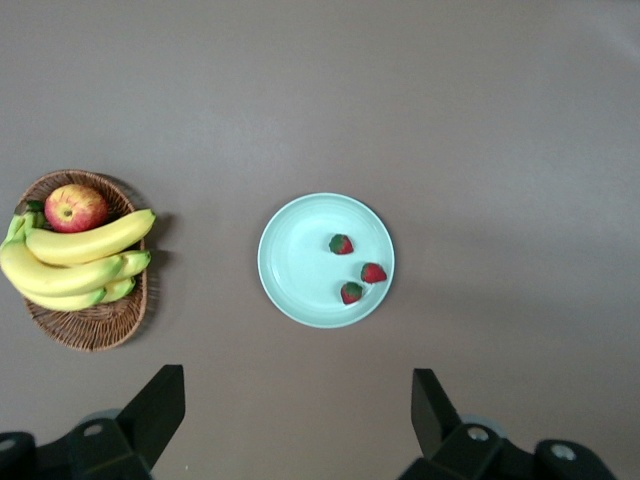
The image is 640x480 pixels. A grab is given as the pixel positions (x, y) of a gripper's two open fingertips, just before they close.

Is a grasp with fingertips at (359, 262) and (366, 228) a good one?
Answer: No

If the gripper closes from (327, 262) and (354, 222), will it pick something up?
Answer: Yes

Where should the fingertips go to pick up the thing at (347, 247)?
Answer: [[334, 258], [349, 227]]

